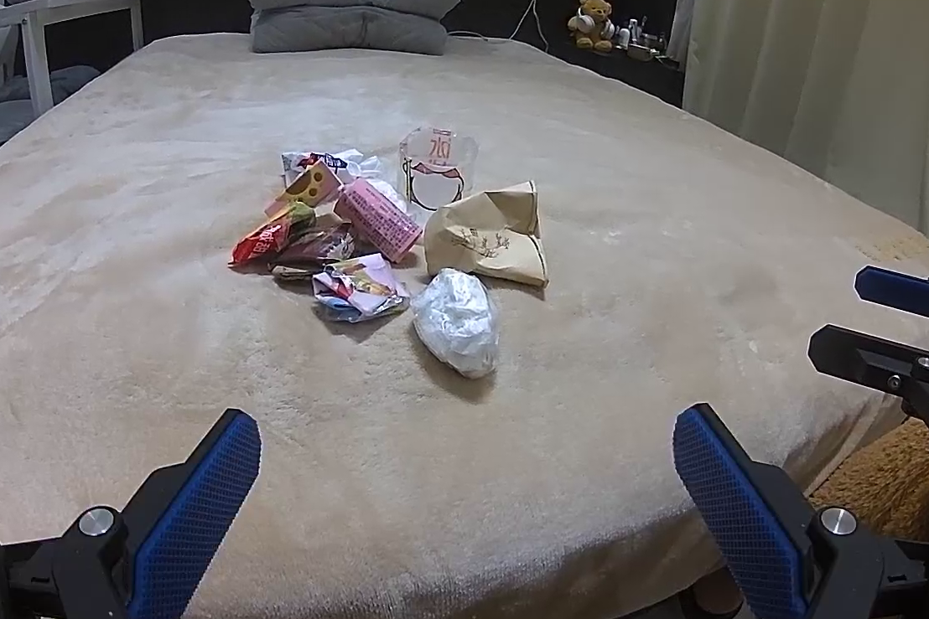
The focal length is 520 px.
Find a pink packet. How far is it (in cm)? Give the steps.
Pixel: (380, 218)
Opposite edges: (346, 183), (413, 246)
Size in pixels = sqrt((413 - 346)^2 + (246 - 183)^2) = 92 px
True size: about 6.5 cm
Depth = focal length * true size / size in pixels = 520 * 6.5 / 92 = 36.7 cm
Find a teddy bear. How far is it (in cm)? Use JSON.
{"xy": [594, 22], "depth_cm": 202.4}
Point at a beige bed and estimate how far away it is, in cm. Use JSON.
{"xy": [132, 348], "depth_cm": 24.1}
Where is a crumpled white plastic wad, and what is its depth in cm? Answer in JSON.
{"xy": [459, 319], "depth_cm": 28.1}
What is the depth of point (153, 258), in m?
0.319
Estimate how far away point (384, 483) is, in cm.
23.5
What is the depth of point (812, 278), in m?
0.455
